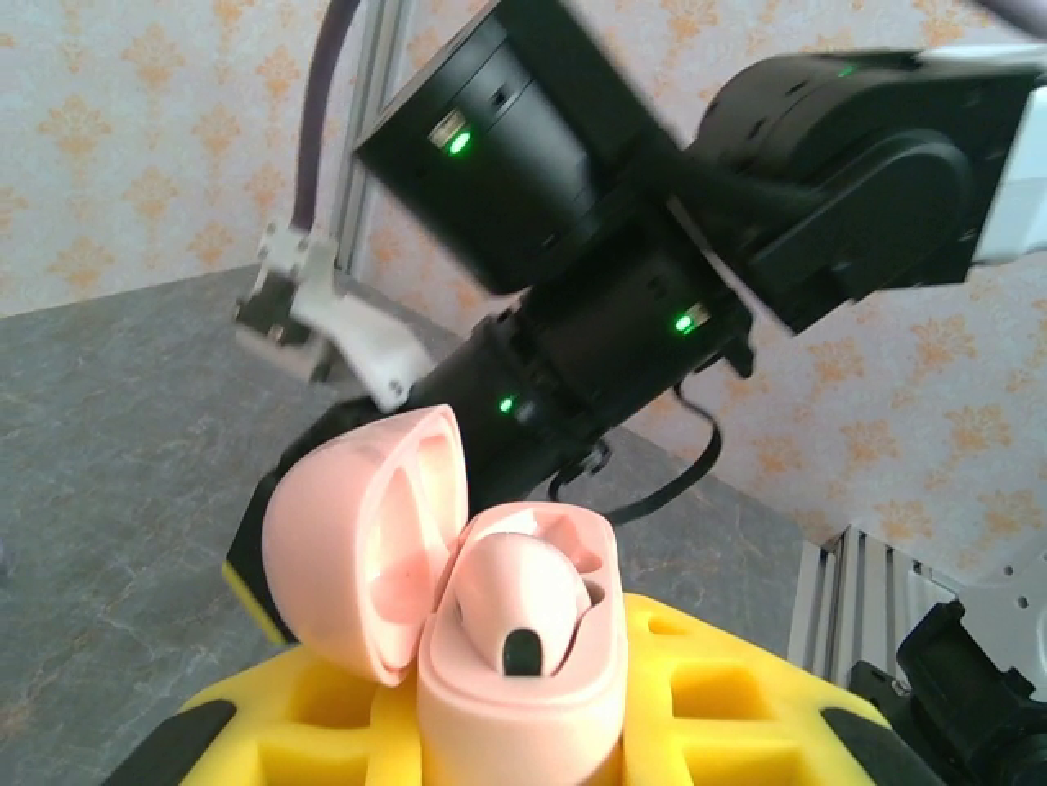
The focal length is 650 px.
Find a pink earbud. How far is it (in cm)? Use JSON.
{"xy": [521, 596], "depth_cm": 5.8}
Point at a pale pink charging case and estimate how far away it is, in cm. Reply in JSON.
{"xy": [372, 555], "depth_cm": 6.3}
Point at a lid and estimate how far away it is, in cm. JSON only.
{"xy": [365, 516], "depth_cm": 5.9}
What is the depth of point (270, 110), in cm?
70.5
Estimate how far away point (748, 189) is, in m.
0.166
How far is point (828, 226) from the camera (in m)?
0.162
